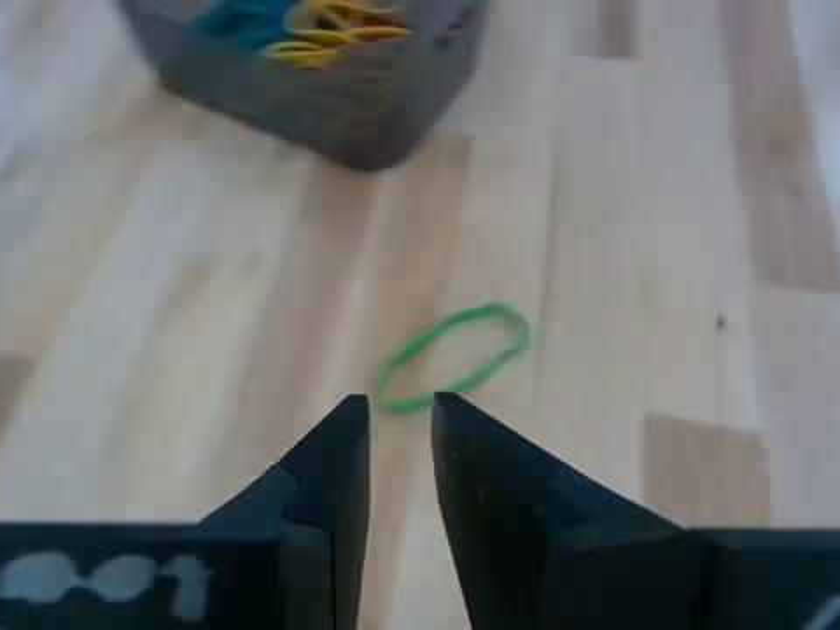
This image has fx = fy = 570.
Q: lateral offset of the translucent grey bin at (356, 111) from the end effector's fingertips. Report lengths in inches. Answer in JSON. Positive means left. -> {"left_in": 0.4}
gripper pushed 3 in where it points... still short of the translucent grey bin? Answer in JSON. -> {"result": true}
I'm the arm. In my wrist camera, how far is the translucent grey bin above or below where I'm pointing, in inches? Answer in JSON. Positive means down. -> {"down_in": -2.3}
